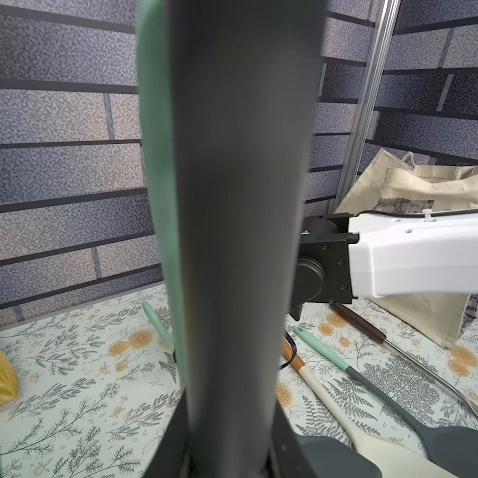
> In the gripper's frame of reference, is the spatula at pixel x=473, y=453 up or down from the jaws' axis, and how much? Answer in centimeters. Just the number. Use signs: + is down.
28.8
> side-to-side offset of the spatula at pixel x=473, y=453 from fingertips
Answer in centimeters. Just the number. Positive means left.
-31.0
